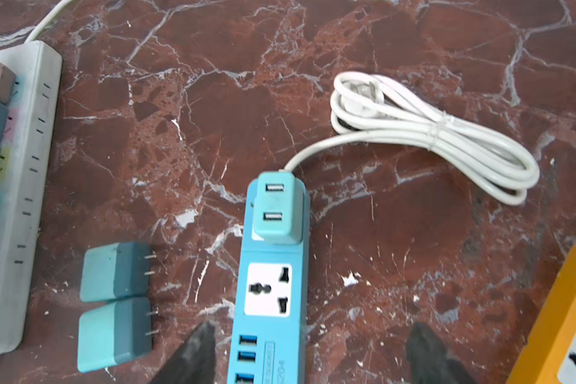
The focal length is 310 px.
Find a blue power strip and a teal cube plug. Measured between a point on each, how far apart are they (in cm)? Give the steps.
Blue power strip: pixel (268, 335), depth ≈ 21.7 cm
Teal cube plug: pixel (116, 263), depth ≈ 25.4 cm
Difference across the image ≈ 13.5 cm
Depth difference = 25.4 − 21.7 = 3.7 cm
Straight-line distance = √(difference across the image² + depth difference²) = √(13.5² + 3.7²) = 14.0 cm
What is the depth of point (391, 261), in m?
0.253
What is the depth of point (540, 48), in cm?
30.2
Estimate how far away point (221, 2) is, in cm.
38.0
